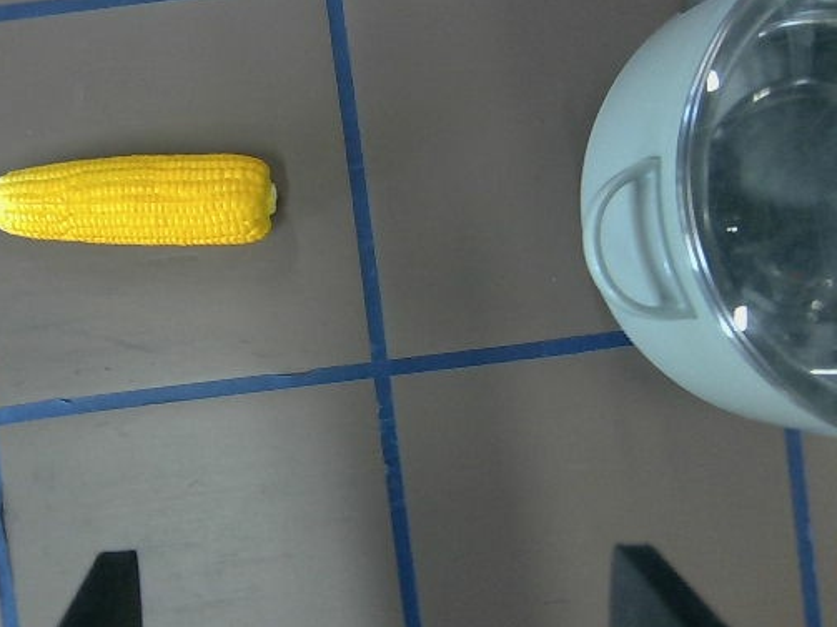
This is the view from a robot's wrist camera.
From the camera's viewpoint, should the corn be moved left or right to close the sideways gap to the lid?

right

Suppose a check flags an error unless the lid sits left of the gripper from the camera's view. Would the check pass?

no

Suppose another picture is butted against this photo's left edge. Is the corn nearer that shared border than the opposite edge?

yes

